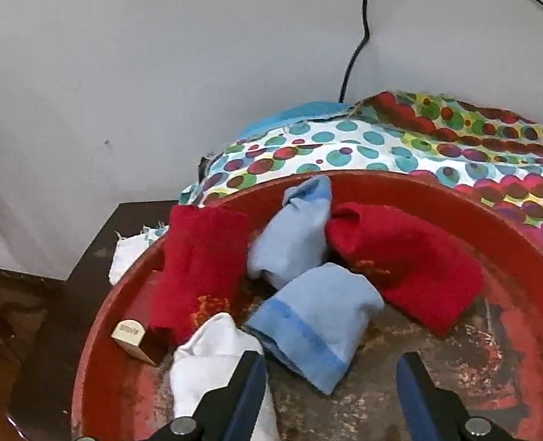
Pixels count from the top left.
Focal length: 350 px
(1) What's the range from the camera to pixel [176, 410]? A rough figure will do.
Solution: approximately 0.14 meters
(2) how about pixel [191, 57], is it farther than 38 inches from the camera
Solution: nope
